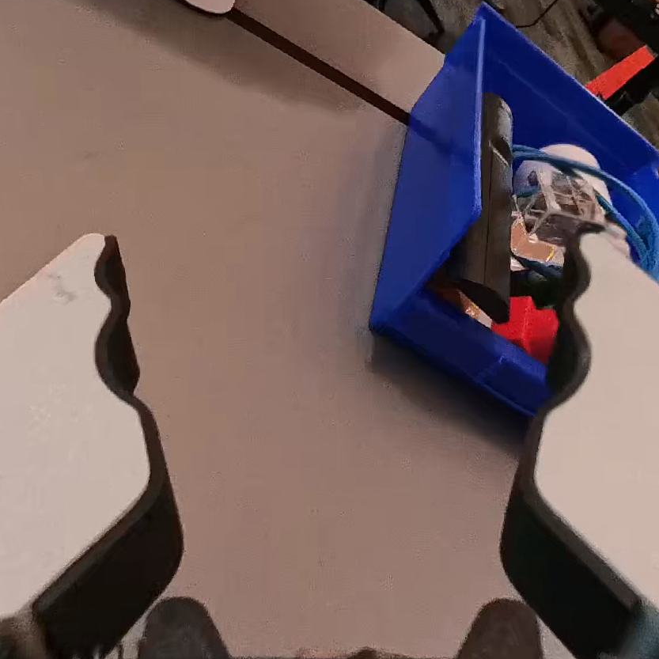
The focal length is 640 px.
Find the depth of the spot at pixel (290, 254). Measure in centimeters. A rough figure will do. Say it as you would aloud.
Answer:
Thirty-six centimetres.
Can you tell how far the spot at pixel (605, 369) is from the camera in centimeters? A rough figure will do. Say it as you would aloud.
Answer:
Nine centimetres.
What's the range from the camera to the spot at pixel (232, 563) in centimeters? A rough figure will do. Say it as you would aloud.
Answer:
Twenty-five centimetres.
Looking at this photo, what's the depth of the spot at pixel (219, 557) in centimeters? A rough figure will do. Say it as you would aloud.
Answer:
Twenty-five centimetres.
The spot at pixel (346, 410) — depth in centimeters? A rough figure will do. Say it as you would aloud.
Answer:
Thirty-two centimetres.
